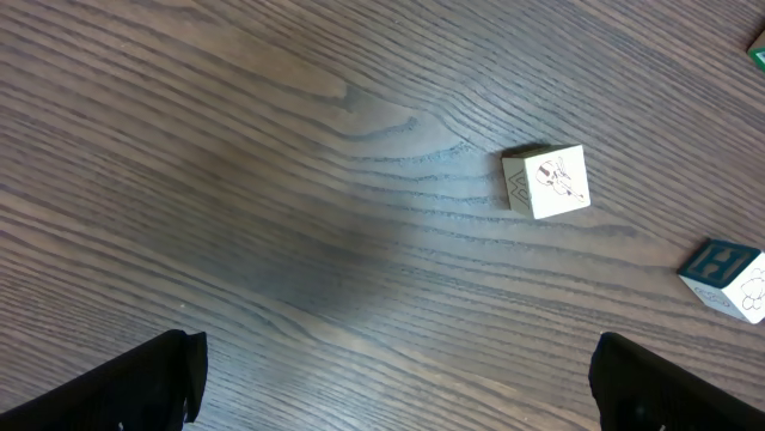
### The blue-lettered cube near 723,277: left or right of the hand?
right

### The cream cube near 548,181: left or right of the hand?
right

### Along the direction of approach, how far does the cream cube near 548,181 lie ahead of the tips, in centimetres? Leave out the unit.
10.7

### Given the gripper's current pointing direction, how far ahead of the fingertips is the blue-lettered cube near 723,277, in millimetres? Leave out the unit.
106

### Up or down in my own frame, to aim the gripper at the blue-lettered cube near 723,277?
down

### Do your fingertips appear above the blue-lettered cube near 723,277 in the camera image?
no

